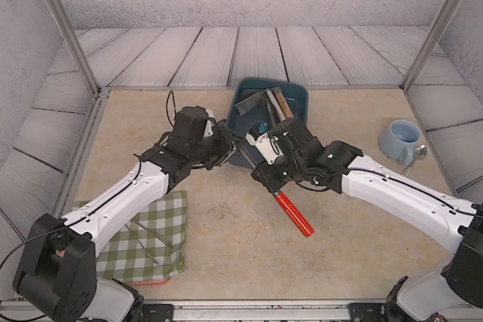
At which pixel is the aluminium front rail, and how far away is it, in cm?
(477, 320), 76.5 cm
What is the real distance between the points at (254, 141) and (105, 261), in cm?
49.4
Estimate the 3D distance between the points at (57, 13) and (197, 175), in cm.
64.9
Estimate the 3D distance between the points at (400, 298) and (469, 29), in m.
0.755
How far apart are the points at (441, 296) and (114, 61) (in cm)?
111.1
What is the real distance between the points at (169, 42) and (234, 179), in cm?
50.9
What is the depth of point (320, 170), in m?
0.570
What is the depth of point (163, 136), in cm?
66.2
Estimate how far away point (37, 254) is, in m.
0.434
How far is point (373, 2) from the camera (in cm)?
101.2
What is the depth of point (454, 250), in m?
0.449
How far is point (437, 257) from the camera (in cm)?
84.3
